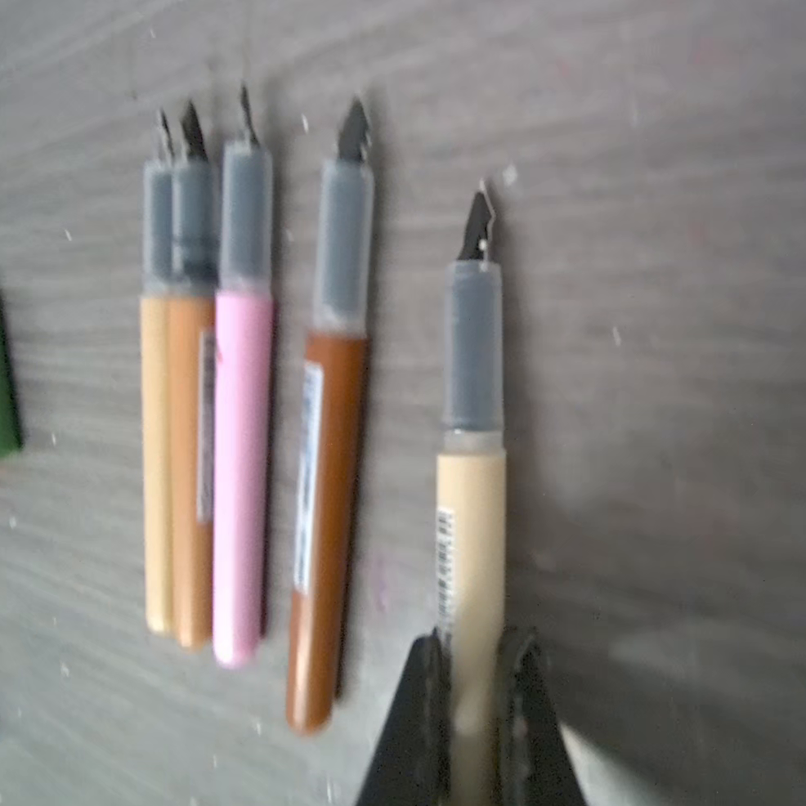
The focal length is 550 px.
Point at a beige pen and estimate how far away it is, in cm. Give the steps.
Position in the image: (473, 329)
Opposite edges: (436, 508), (504, 509)
Size in the image = sqrt((504 - 436)**2 + (509 - 508)**2) = 68 px
Physical size ~ 1.1 cm
Distance = focal length * physical size / size in the image = 550 * 1.1 / 68 = 8.9 cm
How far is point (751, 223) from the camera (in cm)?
8.1
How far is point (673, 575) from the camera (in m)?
0.087
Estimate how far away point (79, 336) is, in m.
0.172
